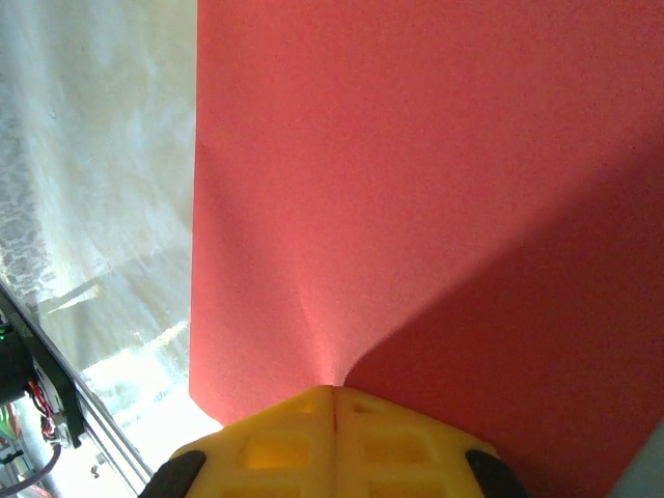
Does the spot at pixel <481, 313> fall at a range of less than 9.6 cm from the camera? yes
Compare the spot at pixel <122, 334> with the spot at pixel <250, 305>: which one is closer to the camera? the spot at pixel <250, 305>
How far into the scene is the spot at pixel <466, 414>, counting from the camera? 7.0 cm
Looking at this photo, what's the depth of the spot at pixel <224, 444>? 6.6 cm
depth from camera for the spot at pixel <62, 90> 14.8 cm
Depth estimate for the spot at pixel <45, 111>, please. 16.7 cm
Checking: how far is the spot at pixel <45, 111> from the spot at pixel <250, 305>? 13.6 cm
